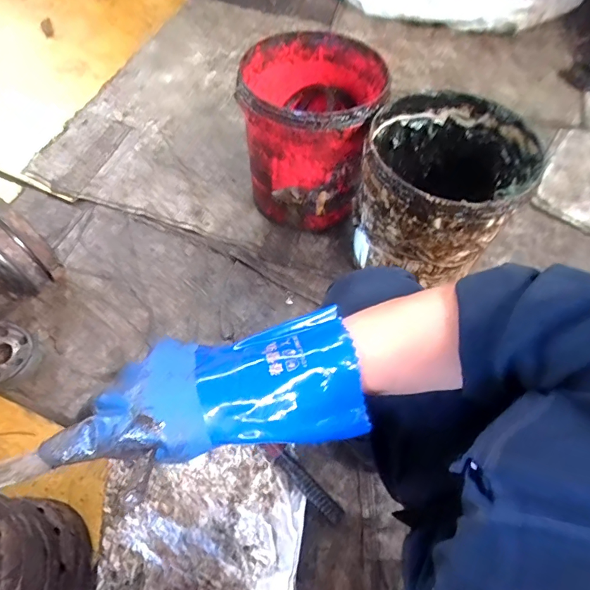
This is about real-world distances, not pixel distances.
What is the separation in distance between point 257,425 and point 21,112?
155.9 centimetres

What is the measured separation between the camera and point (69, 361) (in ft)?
2.743

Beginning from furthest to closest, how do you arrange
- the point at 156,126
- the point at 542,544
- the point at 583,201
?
the point at 156,126, the point at 583,201, the point at 542,544

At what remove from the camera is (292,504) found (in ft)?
2.349

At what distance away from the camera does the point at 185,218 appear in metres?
1.023

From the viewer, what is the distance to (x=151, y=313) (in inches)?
35.29

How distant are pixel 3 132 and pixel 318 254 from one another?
109.4cm

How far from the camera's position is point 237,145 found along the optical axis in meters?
1.146

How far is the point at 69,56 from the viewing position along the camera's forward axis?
1.430m

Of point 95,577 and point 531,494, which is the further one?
point 95,577

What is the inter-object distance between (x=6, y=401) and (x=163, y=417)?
0.679 metres

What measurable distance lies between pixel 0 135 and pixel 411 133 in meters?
1.237

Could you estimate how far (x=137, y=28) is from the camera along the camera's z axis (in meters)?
1.402

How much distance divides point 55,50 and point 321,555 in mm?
1742

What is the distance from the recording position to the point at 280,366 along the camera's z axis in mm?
307

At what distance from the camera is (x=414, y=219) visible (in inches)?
27.77

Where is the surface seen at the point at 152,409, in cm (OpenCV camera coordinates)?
(-9.8, 7.9, 29.0)

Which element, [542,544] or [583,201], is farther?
[583,201]

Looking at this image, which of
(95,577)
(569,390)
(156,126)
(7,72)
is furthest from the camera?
(7,72)

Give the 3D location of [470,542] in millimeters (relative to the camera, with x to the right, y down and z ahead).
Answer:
(113, 159, 272)

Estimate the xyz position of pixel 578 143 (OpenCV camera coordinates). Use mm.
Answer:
(760, -407, 1129)

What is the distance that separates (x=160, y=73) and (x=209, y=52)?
0.173 m

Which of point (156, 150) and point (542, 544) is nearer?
point (542, 544)
